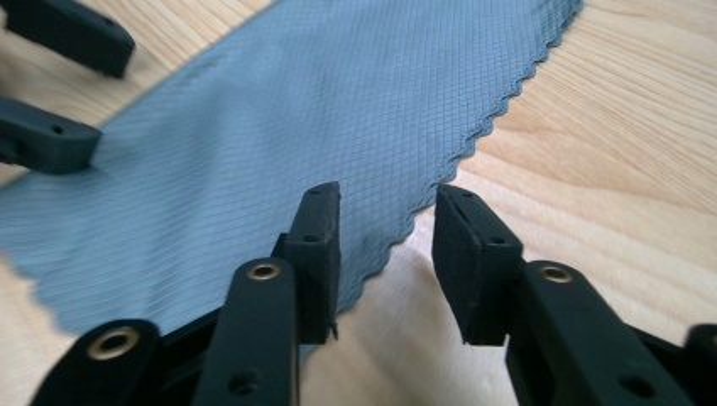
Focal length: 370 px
Depth of the spot at pixel (256,185) from the viewer? In centimetres, please.
Roughly 13.1 centimeters.
Depth of the spot at pixel (601,303) from the viewer? In centimetres, please.
Roughly 6.1 centimeters.
Depth of the spot at pixel (645,295) from the viewer? In centimetres, please.
Roughly 11.0 centimeters.
Depth of the spot at pixel (173,234) from the viewer? In centimetres, please.
Roughly 12.2 centimeters.
Depth of the spot at pixel (552,122) from the viewer? In centimetres, please.
Roughly 14.5 centimeters.
Depth of the spot at pixel (653,307) from the viewer? In centimetres, please.
Roughly 10.8 centimeters.
How distant is the spot at pixel (173,234) from the spot at pixel (645,295)? In centimetres, please.
Around 15.0 centimeters, point to point.
Work out how far the spot at pixel (398,166) is from the spot at pixel (653,307). In centimetres, please.
It's about 8.9 centimeters.
